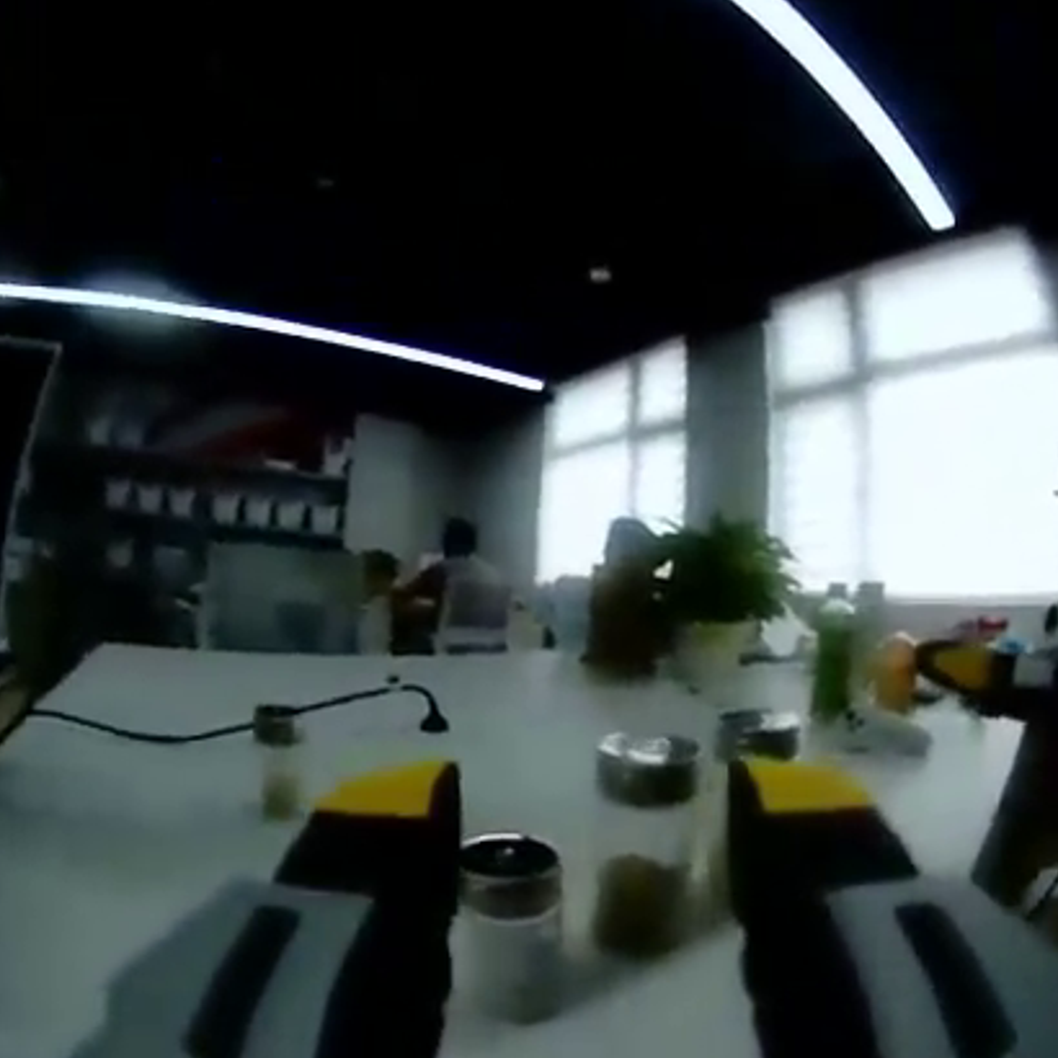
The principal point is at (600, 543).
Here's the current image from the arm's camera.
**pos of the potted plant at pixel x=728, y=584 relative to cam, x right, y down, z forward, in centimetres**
[28.1, 12.2, 112.3]

